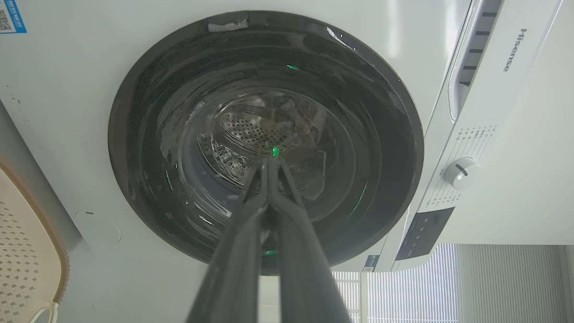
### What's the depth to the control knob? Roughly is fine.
~0.45 metres

